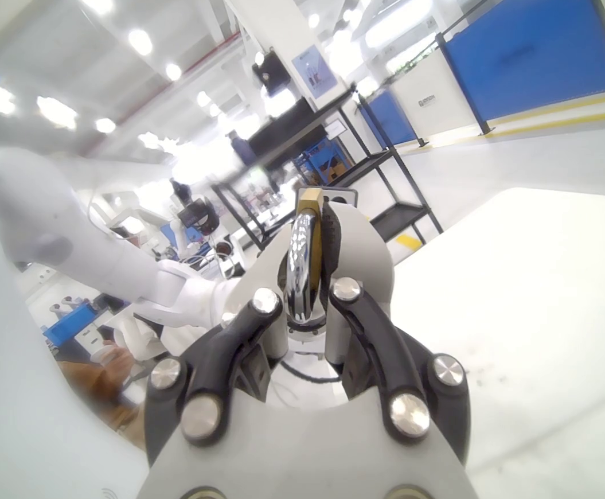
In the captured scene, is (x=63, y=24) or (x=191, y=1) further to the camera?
(x=191, y=1)

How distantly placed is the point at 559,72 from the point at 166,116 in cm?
517.9

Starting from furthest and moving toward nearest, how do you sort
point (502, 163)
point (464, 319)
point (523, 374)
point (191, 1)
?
1. point (191, 1)
2. point (502, 163)
3. point (464, 319)
4. point (523, 374)

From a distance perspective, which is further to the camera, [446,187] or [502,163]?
[446,187]

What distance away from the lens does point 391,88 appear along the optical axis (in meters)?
3.79

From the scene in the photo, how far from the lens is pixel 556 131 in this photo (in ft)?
6.21

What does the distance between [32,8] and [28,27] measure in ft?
0.75

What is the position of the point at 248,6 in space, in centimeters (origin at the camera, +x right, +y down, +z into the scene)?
(-47.7, -206.8, 216.7)

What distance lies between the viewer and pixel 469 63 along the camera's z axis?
2.46 m

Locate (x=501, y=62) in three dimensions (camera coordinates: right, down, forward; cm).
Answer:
(176.2, -165.6, 218.4)

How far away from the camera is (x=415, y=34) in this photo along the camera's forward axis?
3989 millimetres

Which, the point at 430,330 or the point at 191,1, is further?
the point at 191,1

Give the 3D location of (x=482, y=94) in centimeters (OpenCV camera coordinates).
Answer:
(182.9, -157.1, 258.1)

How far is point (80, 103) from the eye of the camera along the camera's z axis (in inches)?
134.22

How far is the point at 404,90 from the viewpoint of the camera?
359.3cm

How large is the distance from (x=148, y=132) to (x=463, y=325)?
5.50 meters

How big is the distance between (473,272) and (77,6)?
373.3cm

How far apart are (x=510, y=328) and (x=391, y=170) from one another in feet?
11.84

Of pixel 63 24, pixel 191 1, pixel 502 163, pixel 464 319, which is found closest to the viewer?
pixel 464 319

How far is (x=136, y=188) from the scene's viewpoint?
4.76 metres

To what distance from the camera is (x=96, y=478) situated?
0.639ft

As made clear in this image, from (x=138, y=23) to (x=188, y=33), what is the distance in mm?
755

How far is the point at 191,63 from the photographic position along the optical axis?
401.0 centimetres
